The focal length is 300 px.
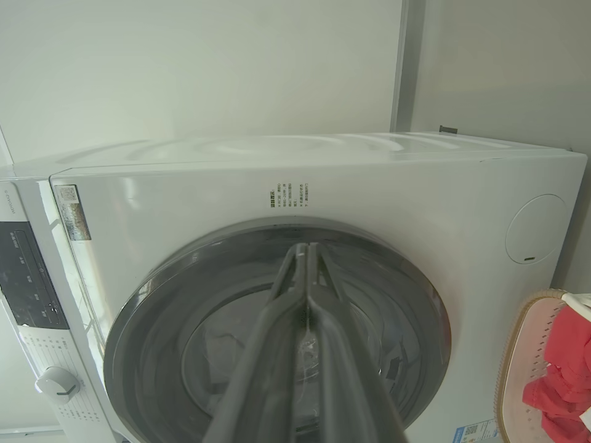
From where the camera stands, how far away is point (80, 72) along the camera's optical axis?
0.847 meters

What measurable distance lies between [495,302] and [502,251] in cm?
8.9

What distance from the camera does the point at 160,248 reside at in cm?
40.1

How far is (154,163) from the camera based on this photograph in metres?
0.396

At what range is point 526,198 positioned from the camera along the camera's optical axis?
40.8 cm

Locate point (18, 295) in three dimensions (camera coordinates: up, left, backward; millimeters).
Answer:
(-106, 396, -443)

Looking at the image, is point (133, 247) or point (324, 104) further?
point (324, 104)

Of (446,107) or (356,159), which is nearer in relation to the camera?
(356,159)

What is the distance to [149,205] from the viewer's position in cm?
38.6

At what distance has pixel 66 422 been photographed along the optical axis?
0.503 meters

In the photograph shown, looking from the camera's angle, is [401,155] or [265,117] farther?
[265,117]

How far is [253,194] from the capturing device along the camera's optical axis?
0.388 meters

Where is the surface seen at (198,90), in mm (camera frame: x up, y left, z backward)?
(362, 266, -886)

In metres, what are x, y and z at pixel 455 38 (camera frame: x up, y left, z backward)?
(0.475, -0.414, -0.776)

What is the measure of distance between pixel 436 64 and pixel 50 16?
1.019 m

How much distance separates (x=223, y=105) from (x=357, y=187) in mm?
647

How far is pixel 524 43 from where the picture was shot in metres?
0.551

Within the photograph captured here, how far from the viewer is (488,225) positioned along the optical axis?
1.362 feet

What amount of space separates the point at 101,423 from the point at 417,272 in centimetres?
57.9

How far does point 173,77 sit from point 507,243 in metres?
0.890

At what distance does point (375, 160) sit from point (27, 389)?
56.76 inches
